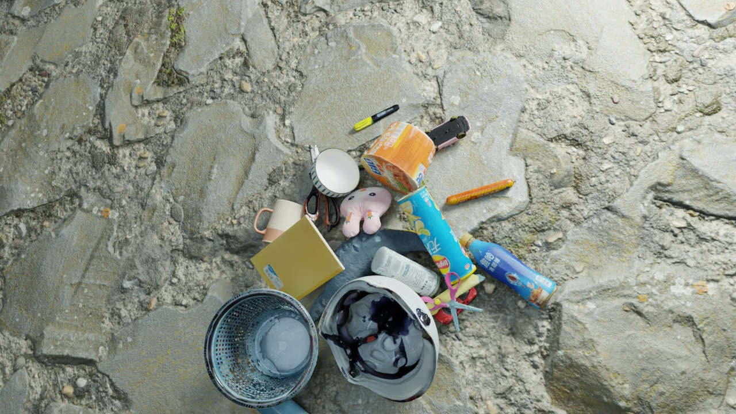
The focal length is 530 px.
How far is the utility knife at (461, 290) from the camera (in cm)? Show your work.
Edges: (428, 309), (482, 275)
Physical span parallel to the image plane ≈ 13.4 cm
Apparent span = sqrt((482 - 428)^2 + (309 - 275)^2) = 64 px
Depth = focal length * physical span / apparent span = 530 * 13.4 / 64 = 111.0 cm
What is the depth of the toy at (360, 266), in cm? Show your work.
Edges: (309, 311), (420, 239)
Physical span parallel to the image plane ≈ 29.7 cm
Apparent span = sqrt((420 - 309)^2 + (311 - 239)^2) = 132 px
Depth = focal length * physical span / apparent span = 530 * 29.7 / 132 = 119.2 cm
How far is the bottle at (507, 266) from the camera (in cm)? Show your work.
Edges: (460, 237), (550, 298)
Physical span parallel to the image plane ≈ 22.8 cm
Apparent span = sqrt((550 - 460)^2 + (298 - 237)^2) = 109 px
Depth = focal length * physical span / apparent span = 530 * 22.8 / 109 = 110.9 cm
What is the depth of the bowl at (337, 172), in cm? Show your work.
Edges: (309, 173), (359, 173)
Physical span parallel to the image plane ≈ 11.7 cm
Apparent span = 359 - 309 = 50 px
Depth = focal length * physical span / apparent span = 530 * 11.7 / 50 = 124.0 cm
